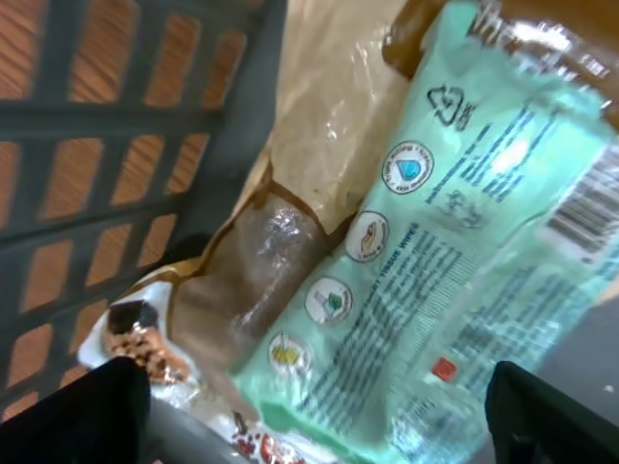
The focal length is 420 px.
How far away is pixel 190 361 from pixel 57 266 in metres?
0.062

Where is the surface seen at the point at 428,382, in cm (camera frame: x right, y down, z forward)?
(3.3, 4.2, 11.7)

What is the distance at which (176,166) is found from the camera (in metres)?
0.148

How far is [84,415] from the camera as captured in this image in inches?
2.92

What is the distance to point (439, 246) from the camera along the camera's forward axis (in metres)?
0.107

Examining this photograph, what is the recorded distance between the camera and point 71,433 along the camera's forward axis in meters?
0.071

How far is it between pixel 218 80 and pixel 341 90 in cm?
4.7

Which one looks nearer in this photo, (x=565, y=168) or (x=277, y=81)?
(x=565, y=168)

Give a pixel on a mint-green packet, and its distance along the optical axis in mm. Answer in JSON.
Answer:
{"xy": [464, 258], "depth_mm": 108}

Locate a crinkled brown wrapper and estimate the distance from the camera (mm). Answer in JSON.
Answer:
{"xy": [259, 258], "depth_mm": 134}

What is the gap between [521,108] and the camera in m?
0.100

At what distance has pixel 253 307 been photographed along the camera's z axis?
13.4cm

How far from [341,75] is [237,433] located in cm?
14.6

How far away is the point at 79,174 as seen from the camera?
0.376ft

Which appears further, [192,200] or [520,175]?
[192,200]

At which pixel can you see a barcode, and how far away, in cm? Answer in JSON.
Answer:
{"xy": [601, 205], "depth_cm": 10.1}

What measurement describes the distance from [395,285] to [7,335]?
118 millimetres

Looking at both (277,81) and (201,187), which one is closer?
(277,81)

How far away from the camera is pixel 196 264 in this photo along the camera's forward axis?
0.548ft

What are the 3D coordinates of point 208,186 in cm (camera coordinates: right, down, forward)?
(-4.0, -1.8, 16.6)
